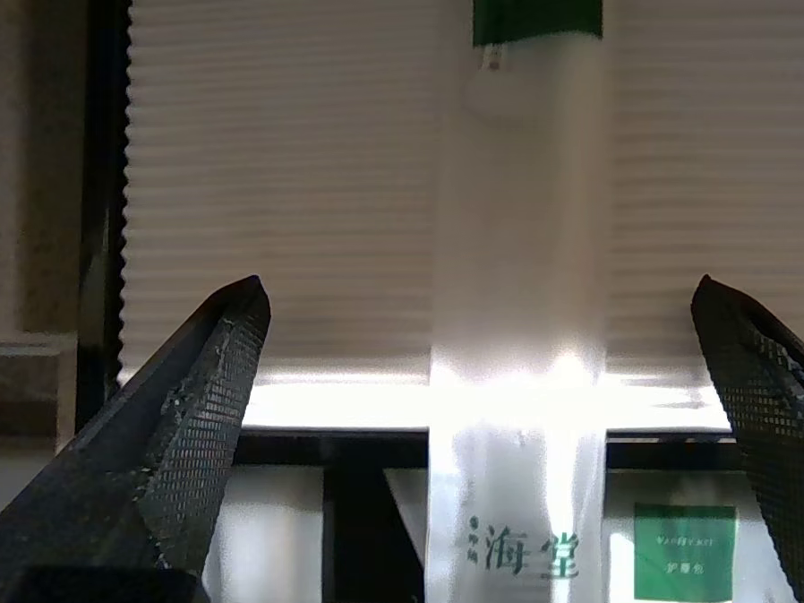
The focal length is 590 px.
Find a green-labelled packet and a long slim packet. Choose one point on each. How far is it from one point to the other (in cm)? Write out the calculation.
Green-labelled packet: pixel (683, 552), depth ≈ 16.9 cm
Long slim packet: pixel (517, 358), depth ≈ 12.0 cm
Offset in the image plane ≈ 8.1 cm
Depth offset = 16.9 − 12.0 = 4.9 cm
Distance = √(offset in the image plane² + depth offset²) = √(8.1² + 4.9²) = 9.5 cm
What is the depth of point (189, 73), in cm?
13.9
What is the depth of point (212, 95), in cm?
13.8
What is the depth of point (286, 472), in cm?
17.3
